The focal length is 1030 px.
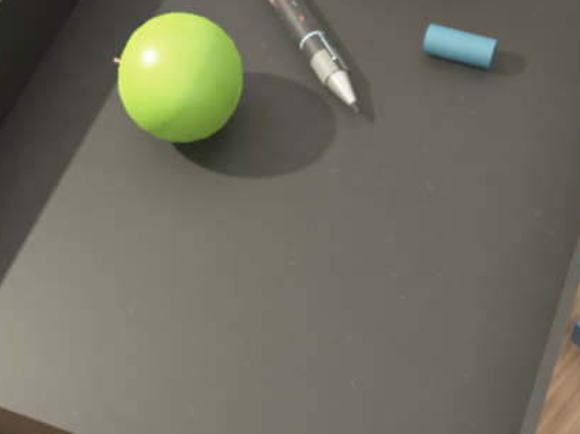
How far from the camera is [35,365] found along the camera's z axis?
0.619 metres

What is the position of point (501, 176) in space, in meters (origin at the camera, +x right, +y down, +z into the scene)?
(0.135, -0.026, 0.656)

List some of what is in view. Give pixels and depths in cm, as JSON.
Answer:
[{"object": "marker", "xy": [308, 34], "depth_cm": 70.5}]

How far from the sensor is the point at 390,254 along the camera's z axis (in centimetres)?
63.5

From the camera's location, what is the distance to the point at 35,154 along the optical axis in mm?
698

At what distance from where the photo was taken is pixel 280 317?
2.036 ft

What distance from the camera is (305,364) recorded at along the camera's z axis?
23.77 inches

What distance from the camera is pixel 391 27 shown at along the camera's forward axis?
0.726 meters

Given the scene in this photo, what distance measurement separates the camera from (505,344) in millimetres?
598

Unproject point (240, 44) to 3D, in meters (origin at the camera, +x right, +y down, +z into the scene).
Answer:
(-0.034, -0.120, 0.730)

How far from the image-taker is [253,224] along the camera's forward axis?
0.655m
